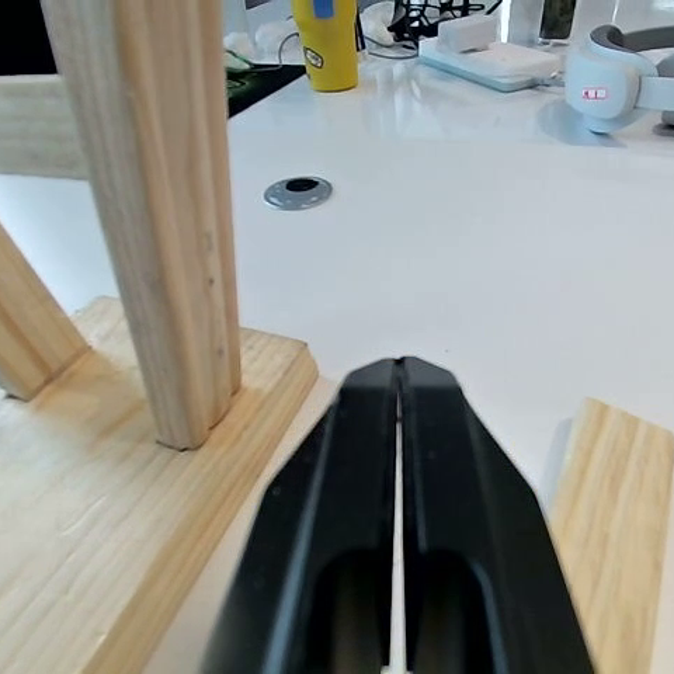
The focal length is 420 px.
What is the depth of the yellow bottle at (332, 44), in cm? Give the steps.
Real span ≈ 6.6 cm
Opposite edges: (303, 45), (353, 44)
Span in pixels = √((353 - 303)² + (45 - 44)²) = 50 px
Distance from the camera = focal length × real span / span in pixels = 420 × 6.6 / 50 = 55.4 cm
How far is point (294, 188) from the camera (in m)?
0.37
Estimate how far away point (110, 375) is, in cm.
19.7
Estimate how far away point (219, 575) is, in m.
0.16
